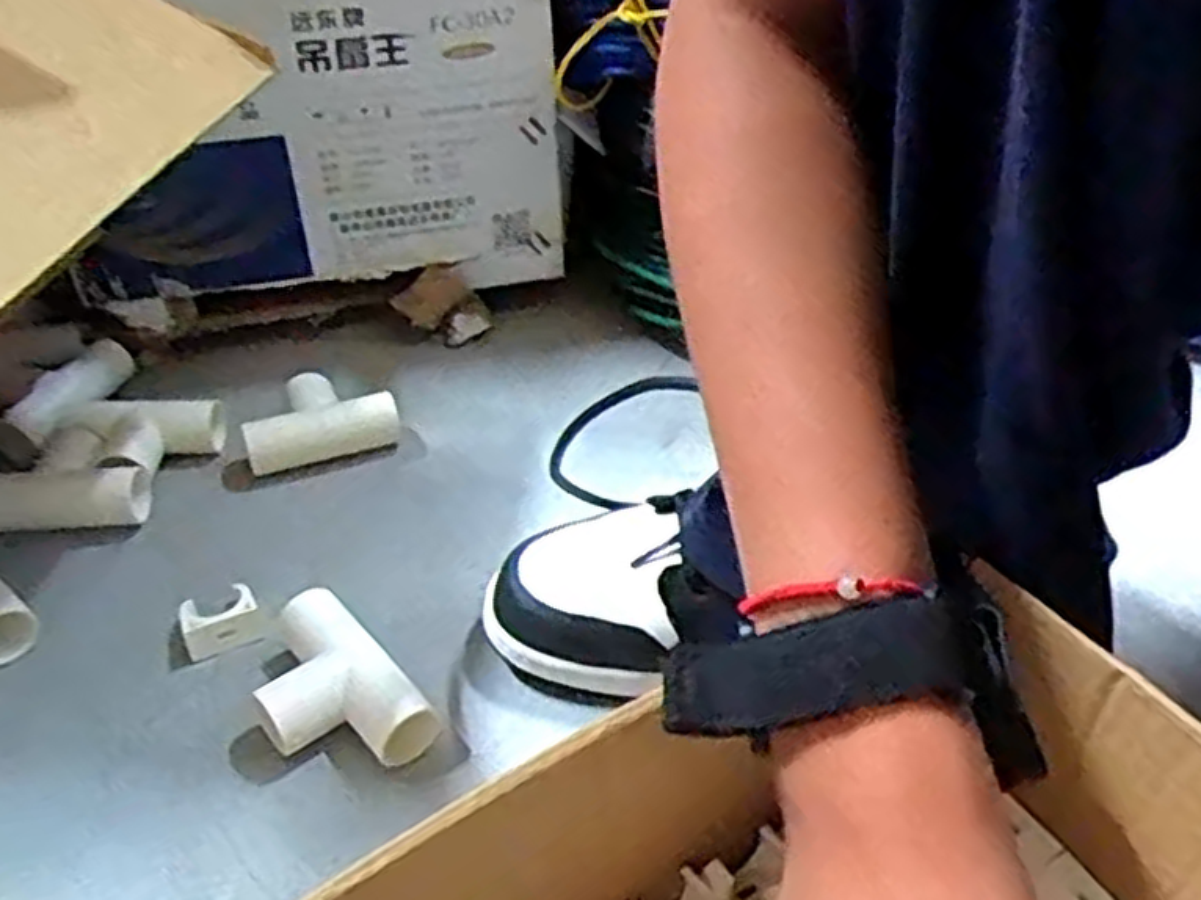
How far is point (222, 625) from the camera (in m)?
0.460
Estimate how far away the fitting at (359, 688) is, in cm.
43.4
